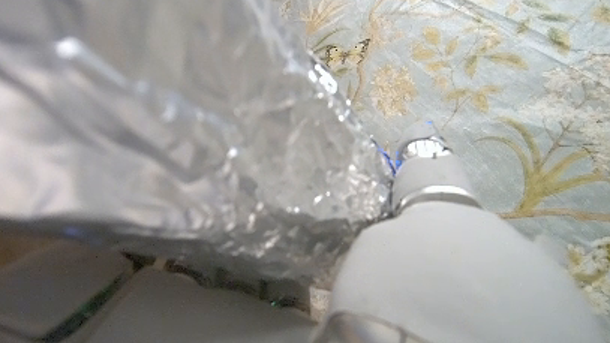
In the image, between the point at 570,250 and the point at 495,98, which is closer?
the point at 570,250

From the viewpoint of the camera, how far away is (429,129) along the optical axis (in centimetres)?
53.9

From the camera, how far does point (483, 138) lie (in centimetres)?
50.7

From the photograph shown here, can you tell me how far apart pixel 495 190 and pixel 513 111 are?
109 mm

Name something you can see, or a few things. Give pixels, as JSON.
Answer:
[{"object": "foil", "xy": [152, 123]}]

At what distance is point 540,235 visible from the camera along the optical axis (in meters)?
0.44

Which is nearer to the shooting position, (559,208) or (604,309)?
(604,309)

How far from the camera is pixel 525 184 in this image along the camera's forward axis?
46.8 cm

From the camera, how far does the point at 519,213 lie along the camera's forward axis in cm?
45.8

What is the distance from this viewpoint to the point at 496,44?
558 millimetres

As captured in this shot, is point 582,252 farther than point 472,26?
No

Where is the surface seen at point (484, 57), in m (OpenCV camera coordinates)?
(0.262, -0.153, 0.556)

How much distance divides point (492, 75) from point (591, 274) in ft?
0.90

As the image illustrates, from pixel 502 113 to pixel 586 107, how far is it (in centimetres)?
8.8

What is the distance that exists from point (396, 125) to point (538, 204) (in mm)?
212

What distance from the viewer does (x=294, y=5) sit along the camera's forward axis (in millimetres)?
774

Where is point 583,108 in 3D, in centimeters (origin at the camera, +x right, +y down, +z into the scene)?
(34.8, -7.0, 48.2)

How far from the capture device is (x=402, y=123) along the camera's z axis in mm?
561
